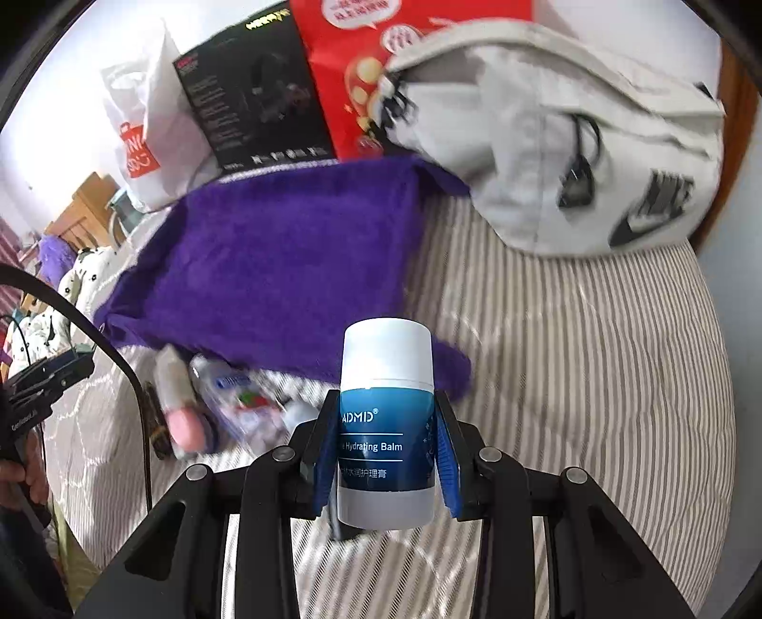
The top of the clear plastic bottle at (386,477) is 88 millimeters above the bed.
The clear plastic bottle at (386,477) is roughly 31 millimeters across.
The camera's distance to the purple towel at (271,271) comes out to 246 millimeters.
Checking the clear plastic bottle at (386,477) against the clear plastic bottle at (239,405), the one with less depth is the clear plastic bottle at (386,477).
